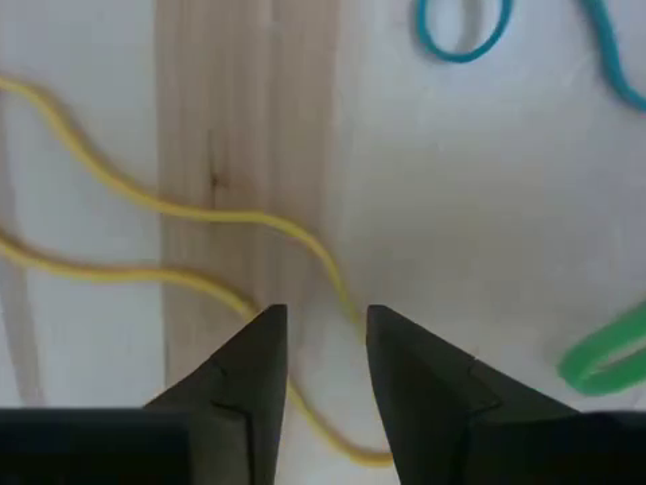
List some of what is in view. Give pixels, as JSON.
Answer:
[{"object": "yellow band", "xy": [112, 274]}]

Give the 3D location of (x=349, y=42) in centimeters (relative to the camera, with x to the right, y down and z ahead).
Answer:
(0.5, -4.2, 9.3)

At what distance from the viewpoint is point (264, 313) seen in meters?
0.098

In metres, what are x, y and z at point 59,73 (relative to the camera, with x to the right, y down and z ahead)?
(-0.058, -0.037, 0.092)

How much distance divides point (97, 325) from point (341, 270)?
0.069m

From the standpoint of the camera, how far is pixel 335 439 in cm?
13.4

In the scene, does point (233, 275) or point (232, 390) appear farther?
point (233, 275)

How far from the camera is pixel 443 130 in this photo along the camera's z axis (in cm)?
10.1

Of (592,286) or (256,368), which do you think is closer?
(256,368)

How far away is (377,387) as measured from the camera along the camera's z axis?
0.322 feet

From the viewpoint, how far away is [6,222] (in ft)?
0.339

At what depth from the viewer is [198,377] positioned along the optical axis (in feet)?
0.217

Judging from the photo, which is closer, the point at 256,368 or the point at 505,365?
the point at 256,368

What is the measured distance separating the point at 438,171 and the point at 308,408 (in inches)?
3.03

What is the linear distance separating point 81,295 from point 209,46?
0.072 m

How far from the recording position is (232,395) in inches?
2.40

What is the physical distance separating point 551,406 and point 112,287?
0.330ft

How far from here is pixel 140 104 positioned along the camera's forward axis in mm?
95
